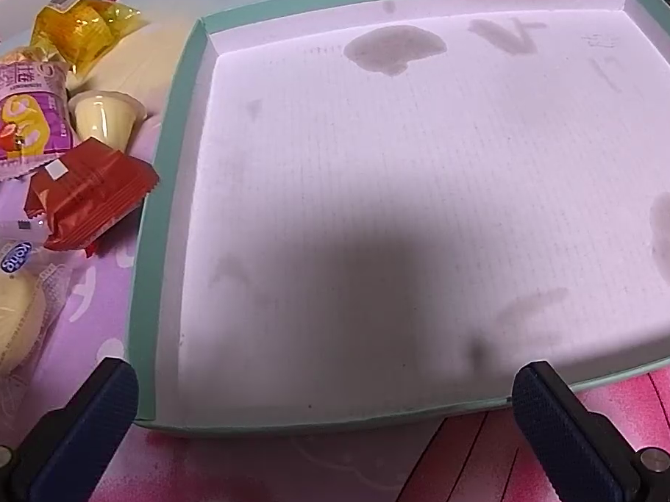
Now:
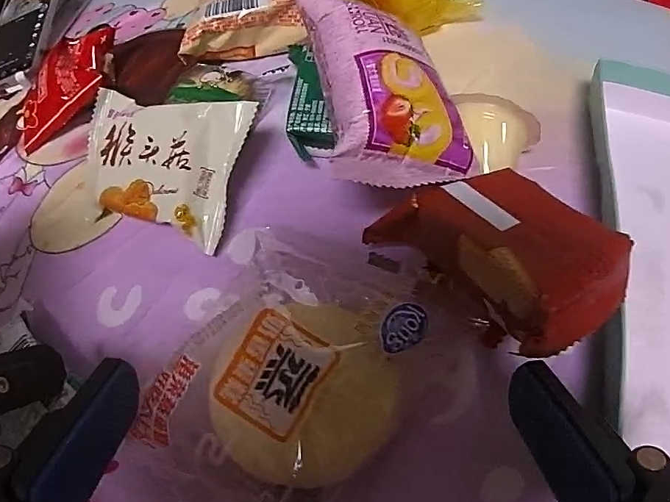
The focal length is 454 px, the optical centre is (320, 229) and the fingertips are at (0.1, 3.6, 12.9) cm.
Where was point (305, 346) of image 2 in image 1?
out of view
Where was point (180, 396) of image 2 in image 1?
out of view
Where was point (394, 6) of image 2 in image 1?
[72, 45]
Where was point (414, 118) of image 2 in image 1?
[18, 133]
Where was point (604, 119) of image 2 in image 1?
[201, 65]
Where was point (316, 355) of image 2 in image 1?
out of view
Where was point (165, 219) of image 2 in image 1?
out of view
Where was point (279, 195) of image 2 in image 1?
[4, 206]
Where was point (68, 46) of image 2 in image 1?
out of view
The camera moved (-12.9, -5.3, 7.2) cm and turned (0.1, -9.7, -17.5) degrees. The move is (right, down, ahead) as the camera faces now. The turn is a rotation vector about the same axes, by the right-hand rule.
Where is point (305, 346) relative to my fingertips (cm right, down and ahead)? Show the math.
Same point in image 1: out of view, so can't triangulate
Depth ≈ 11.3 cm
Right of the camera = (x - centre x) × depth / focal length = (305 - 320) × 11.3 / 454 = -0.4 cm
Down from the camera = (y - centre y) × depth / focal length = (346 - 229) × 11.3 / 454 = 2.9 cm
From the fingertips = (right, down, depth) - fingertips = (-0.4, 2.9, 11.3) - (0.1, 3.6, 12.9) = (-0.5, -0.7, -1.6) cm
Between the fingers? maybe
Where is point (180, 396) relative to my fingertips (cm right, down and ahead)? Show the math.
Same point in image 1: out of view, so can't triangulate
Depth ≈ 11.2 cm
Right of the camera ≈ -3.8 cm
Down from the camera ≈ 4.5 cm
From the fingertips = (right, down, depth) - fingertips = (-3.8, 4.5, 11.2) - (0.1, 3.6, 12.9) = (-3.9, 0.9, -1.7) cm
Between the fingers? maybe
